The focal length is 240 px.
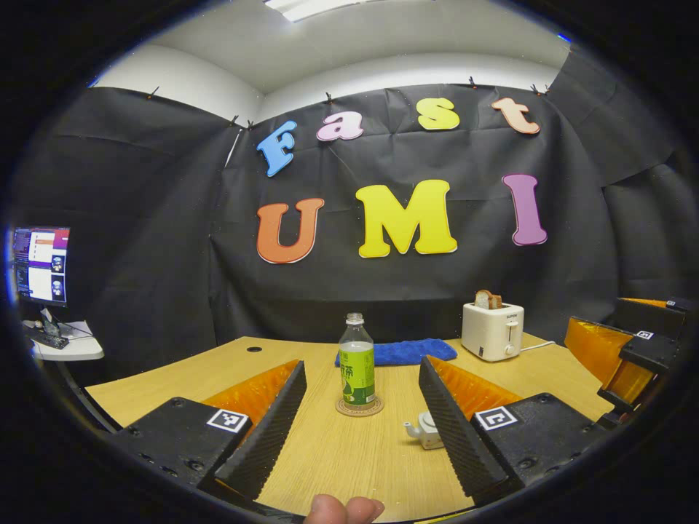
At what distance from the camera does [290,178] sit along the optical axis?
3.092 ft

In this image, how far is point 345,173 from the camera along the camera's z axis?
85.1cm

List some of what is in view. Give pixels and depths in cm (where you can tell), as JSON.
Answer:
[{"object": "bottle", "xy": [357, 360], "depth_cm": 33.1}, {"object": "wooden table", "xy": [332, 451]}, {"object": "blue cloth", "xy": [397, 351], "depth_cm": 57.5}, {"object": "coaster", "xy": [359, 407], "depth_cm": 31.7}, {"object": "white toaster", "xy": [492, 331], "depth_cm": 44.9}, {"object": "monitor", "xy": [41, 263]}]

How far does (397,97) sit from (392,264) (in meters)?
0.912

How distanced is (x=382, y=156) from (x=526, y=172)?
0.566 metres

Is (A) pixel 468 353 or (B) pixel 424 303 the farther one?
(B) pixel 424 303

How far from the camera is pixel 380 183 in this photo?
0.788m

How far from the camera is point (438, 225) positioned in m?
0.706

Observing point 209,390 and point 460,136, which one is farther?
point 460,136

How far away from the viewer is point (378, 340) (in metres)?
0.710

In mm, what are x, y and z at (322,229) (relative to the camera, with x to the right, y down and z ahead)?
(-96, -133, 829)

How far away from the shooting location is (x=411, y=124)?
788 mm

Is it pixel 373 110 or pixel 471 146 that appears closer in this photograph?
pixel 471 146

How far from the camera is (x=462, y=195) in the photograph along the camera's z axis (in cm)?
70.5

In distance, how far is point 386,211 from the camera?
2.494 ft

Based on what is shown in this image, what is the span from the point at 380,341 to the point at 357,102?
48.13 inches

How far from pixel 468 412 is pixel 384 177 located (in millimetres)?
836

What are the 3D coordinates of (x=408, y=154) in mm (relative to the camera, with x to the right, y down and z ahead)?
(220, -465, 777)
